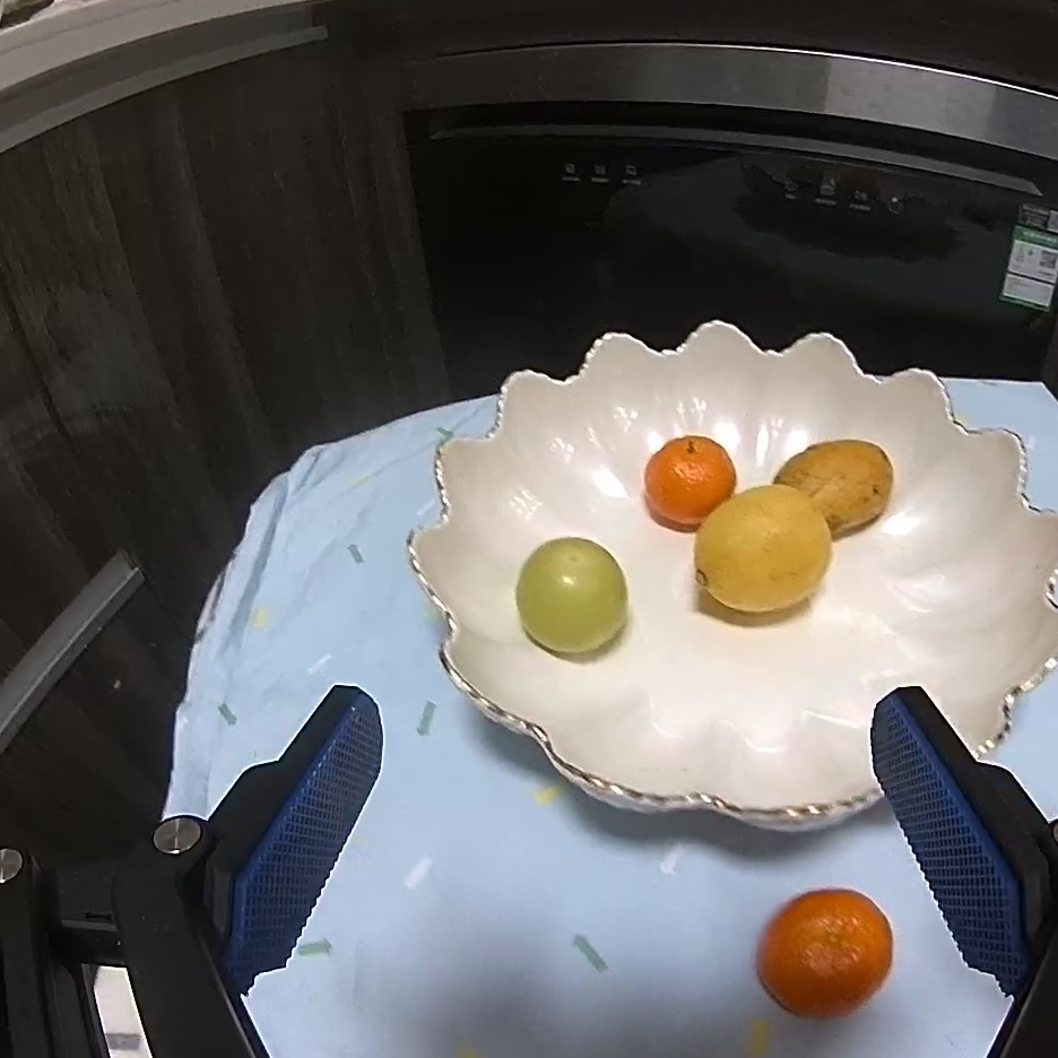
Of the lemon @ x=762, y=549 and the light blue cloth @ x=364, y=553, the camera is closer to the lemon.
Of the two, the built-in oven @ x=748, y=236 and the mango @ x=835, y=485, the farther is the built-in oven.
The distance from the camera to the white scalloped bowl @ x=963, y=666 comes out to 0.268 meters.
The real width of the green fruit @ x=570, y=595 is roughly 0.046 meters.
